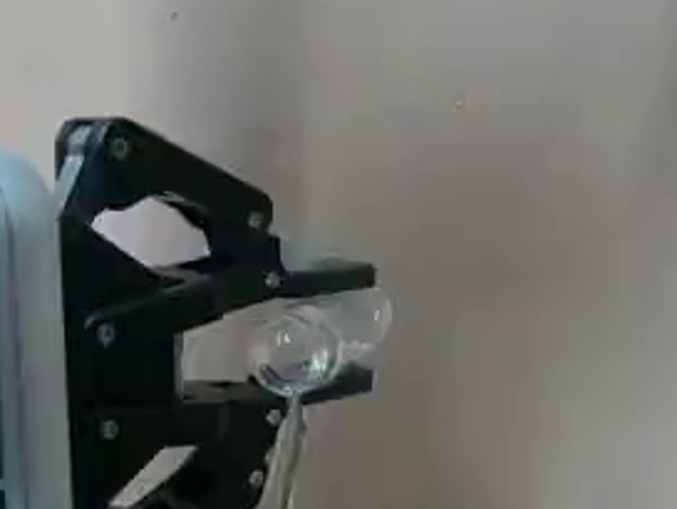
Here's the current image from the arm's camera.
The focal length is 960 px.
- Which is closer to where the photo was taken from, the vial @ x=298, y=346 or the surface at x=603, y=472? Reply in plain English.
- Comparing the vial @ x=298, y=346 with the surface at x=603, y=472, the nearer to the camera is the vial @ x=298, y=346.
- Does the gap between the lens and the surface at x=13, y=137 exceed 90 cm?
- no
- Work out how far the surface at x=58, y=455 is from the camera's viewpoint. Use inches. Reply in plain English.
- From the viewpoint of this photo, the surface at x=58, y=455 is 6.3 in away.
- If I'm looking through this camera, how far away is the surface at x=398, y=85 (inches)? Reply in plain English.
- From the viewpoint of this photo, the surface at x=398, y=85 is 17.8 in away.
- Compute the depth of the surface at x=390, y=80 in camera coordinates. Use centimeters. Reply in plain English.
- The depth of the surface at x=390, y=80 is 45.5 cm.
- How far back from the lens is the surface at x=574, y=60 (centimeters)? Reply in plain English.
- The distance between the lens and the surface at x=574, y=60 is 41.1 cm.
